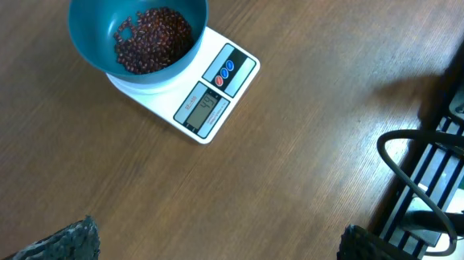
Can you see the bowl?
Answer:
Yep.
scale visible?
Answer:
Yep.
